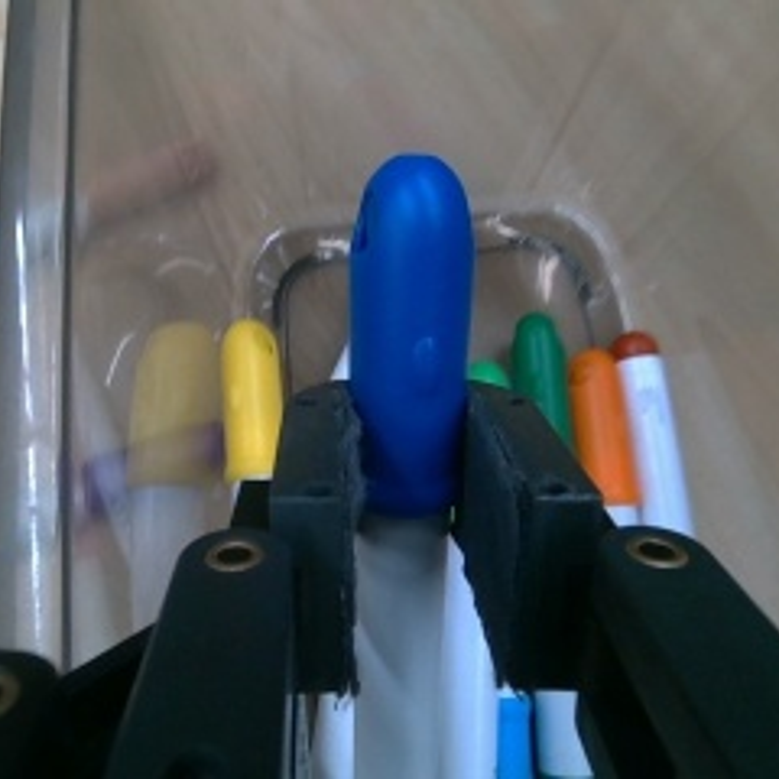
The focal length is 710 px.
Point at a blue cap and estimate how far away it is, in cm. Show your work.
Pixel: (407, 345)
Edge pixels: (412, 157), (412, 517)
Span in pixels = 517 - 157 = 360 px
Real span ≈ 5.0 cm
Distance from the camera = focal length · real span / span in pixels = 710 · 5.0 / 360 = 9.9 cm
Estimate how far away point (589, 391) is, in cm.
20.4
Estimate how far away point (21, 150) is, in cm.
9.7
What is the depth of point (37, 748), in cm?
5.3
